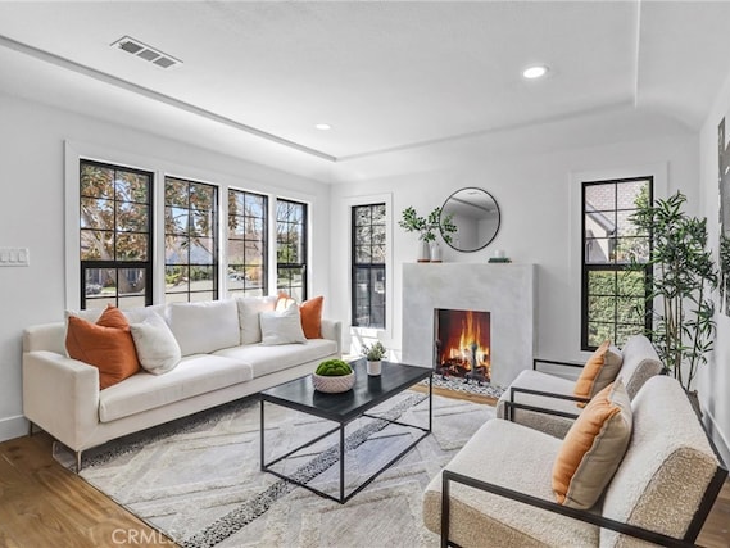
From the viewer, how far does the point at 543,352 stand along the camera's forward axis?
4.37m

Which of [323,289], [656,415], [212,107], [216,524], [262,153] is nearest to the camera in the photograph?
[656,415]

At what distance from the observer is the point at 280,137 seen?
446 centimetres

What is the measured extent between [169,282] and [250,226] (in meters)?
1.21

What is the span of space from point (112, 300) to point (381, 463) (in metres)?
2.81

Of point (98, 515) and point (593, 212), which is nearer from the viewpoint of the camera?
point (98, 515)

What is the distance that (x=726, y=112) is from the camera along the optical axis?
260cm

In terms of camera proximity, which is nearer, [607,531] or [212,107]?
[607,531]

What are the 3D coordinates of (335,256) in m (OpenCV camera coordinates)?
(-0.42, -0.26, 6.06)

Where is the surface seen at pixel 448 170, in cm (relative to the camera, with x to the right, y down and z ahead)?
(101, -125, 505)

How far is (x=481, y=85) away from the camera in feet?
10.3

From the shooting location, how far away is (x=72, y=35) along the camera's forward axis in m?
2.51

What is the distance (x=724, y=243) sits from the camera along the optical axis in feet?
8.24

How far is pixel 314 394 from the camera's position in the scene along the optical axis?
2.65 metres

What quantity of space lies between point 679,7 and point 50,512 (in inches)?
159

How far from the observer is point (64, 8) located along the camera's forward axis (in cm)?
226

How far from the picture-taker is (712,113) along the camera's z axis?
10.3 feet

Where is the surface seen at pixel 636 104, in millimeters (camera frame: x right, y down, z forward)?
(2186, -1361, 3317)

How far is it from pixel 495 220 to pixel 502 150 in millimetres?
752

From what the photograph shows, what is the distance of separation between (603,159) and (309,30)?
10.4 ft

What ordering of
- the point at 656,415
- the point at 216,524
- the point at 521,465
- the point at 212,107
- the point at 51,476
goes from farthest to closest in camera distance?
the point at 212,107 > the point at 51,476 > the point at 216,524 > the point at 521,465 > the point at 656,415

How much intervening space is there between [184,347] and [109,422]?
1.09m

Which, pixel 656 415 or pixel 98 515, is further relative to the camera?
pixel 98 515
